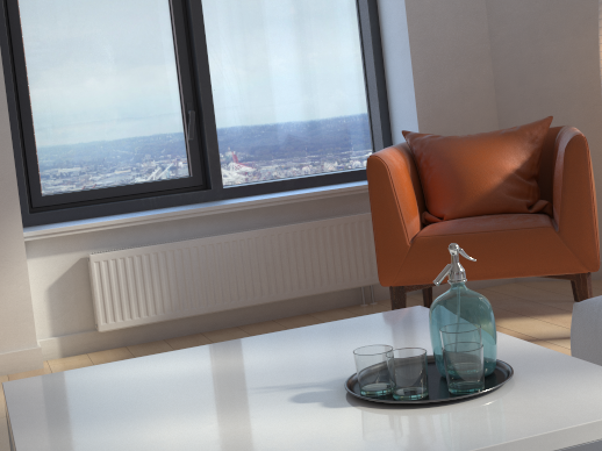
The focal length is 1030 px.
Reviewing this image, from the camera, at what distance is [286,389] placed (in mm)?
2113

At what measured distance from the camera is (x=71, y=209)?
4.95 metres

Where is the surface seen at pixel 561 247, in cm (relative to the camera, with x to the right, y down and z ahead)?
(101, 8, 399)

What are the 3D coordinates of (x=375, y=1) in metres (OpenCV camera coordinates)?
(0.40, -1.18, 5.37)

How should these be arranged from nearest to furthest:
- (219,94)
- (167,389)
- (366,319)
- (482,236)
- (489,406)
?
1. (489,406)
2. (167,389)
3. (366,319)
4. (482,236)
5. (219,94)

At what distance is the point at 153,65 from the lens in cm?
515

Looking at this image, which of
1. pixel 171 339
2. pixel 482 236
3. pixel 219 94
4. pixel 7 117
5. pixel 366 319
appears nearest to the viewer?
pixel 366 319

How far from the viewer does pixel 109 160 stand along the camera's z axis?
5.11 metres

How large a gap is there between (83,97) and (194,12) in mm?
692

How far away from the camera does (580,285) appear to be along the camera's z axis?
159 inches

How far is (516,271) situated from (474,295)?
209cm

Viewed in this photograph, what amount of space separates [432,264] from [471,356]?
221 centimetres

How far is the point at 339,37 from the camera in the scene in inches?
215

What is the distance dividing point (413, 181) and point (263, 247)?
85cm

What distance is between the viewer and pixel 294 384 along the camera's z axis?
7.05 ft

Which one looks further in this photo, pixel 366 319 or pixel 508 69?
pixel 508 69

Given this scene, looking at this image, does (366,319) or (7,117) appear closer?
(366,319)

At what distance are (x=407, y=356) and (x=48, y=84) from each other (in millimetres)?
3455

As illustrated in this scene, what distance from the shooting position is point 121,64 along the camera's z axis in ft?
16.7

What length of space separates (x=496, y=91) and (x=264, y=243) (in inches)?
56.6

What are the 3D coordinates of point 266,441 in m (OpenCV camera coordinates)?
(-0.06, 0.37, 1.80)

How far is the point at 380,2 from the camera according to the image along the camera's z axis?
5.33 metres

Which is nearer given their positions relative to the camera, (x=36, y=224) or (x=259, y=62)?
(x=36, y=224)
